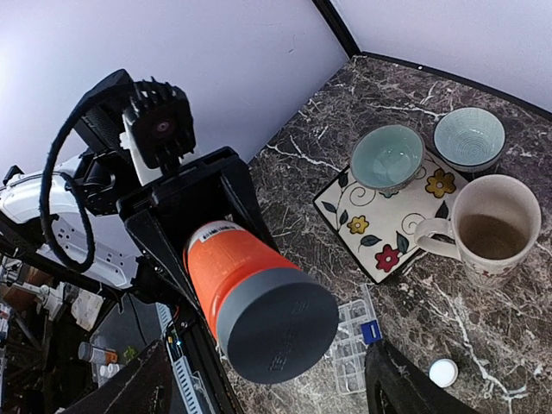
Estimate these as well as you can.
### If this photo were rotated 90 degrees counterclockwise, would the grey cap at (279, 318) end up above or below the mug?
Below

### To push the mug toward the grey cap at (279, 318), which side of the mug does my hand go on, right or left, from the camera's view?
Right

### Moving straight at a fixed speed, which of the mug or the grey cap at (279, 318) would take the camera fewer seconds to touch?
The grey cap

